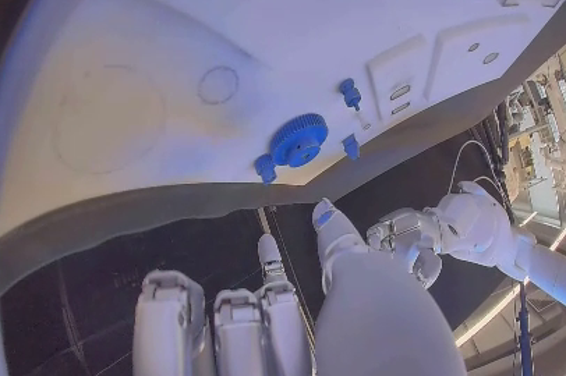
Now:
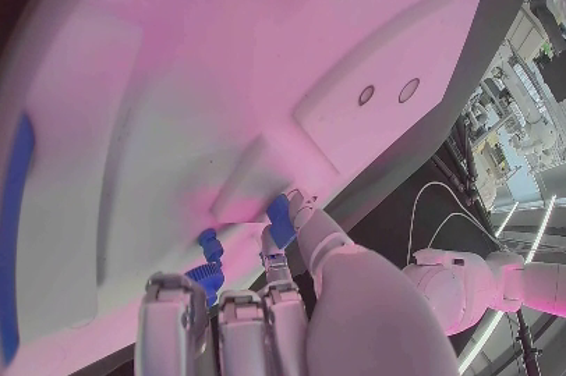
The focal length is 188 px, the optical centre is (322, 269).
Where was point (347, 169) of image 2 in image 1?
[432, 95]
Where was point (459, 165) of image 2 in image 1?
[493, 146]
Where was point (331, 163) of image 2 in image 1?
[431, 82]
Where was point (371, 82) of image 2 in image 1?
[478, 43]
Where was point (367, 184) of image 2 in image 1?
[427, 121]
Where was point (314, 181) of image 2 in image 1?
[418, 89]
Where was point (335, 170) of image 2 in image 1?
[428, 90]
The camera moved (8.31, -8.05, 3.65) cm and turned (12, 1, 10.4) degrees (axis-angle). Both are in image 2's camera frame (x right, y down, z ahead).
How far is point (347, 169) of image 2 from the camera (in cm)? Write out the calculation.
In image 1: (432, 95)
Lens distortion: too large to triangulate
Estimated depth ≈ 18.3 cm
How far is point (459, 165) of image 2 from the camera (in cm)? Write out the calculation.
In image 1: (493, 146)
Lens distortion: too large to triangulate
Estimated depth ≈ 53.2 cm
